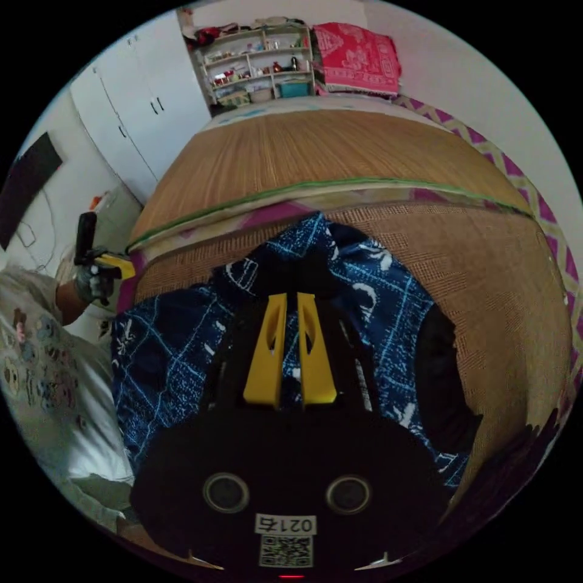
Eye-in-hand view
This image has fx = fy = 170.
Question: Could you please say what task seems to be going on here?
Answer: Someone seems to be using hand-held grippers to handle or fold a piece of clothing.

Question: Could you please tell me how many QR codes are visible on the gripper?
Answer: There is one QR code on the gripper.

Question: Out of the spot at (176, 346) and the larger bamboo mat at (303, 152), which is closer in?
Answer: Checking the spot at (176, 346) against the larger bamboo mat at (303, 152), the one with less depth is the spot at (176, 346).

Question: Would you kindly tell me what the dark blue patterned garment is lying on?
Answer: A woven mat on the bed.

